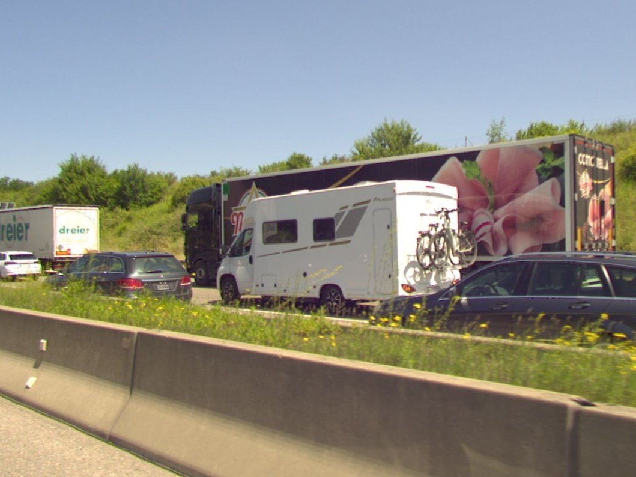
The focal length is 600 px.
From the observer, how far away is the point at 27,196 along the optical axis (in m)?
77.3

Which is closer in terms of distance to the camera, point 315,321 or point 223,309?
point 315,321

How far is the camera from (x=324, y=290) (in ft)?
44.5

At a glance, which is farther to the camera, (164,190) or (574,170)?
(164,190)

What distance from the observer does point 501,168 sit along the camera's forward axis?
47.5 feet

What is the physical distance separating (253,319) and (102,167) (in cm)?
6456

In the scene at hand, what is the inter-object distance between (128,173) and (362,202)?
53.4 meters

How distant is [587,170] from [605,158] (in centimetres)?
118

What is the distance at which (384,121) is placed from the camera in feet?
113

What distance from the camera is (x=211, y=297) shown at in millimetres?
6939

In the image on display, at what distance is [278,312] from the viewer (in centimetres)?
1407

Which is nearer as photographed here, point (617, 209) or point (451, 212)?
point (451, 212)

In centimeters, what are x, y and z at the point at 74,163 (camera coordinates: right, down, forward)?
(-2777, -836, 7061)

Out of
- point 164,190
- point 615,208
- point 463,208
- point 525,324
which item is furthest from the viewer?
point 164,190

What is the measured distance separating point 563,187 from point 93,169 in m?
66.7

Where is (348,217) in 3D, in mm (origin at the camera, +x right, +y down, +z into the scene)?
(668, -451, 13013)

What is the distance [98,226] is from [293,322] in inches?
1061

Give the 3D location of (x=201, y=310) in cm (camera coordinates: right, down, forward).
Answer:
(-287, 173, 1514)

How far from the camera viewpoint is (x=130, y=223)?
58.1 meters

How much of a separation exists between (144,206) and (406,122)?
34.9m

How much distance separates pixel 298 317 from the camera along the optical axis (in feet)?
42.8

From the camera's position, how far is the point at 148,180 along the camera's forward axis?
6277 centimetres

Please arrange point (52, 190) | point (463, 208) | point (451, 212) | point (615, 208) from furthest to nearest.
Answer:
point (52, 190) → point (615, 208) → point (451, 212) → point (463, 208)
